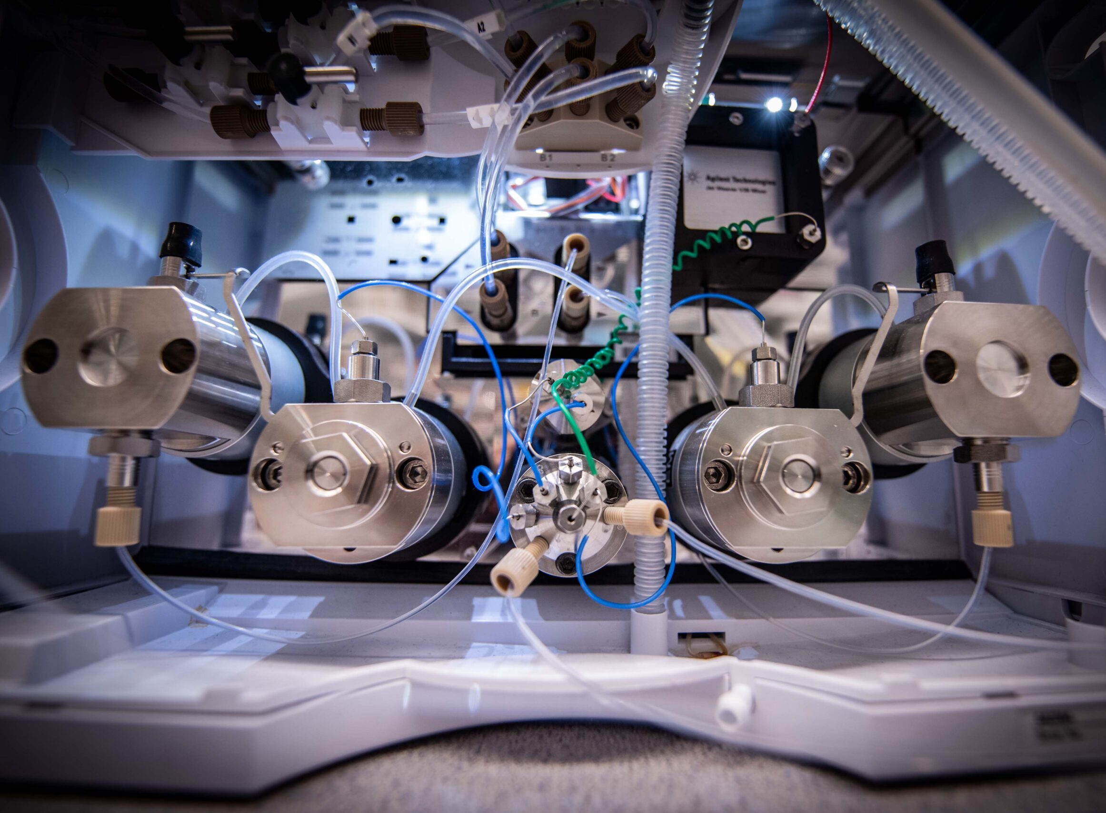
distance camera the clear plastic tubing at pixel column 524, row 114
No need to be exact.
165 millimetres

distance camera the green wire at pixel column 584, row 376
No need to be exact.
168 millimetres

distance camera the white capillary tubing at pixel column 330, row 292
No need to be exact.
166 millimetres

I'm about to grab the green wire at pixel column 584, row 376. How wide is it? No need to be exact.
7 millimetres

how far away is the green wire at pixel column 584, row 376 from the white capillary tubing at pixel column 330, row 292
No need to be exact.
83 millimetres

